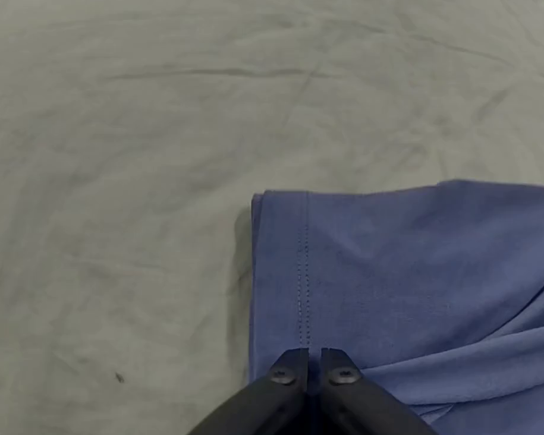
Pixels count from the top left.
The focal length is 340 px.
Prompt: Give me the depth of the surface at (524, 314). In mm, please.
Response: about 123 mm

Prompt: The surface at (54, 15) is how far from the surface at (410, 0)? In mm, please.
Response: about 380 mm

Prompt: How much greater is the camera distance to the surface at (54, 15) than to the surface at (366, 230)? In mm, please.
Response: about 127 mm

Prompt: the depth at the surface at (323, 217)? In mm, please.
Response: about 144 mm

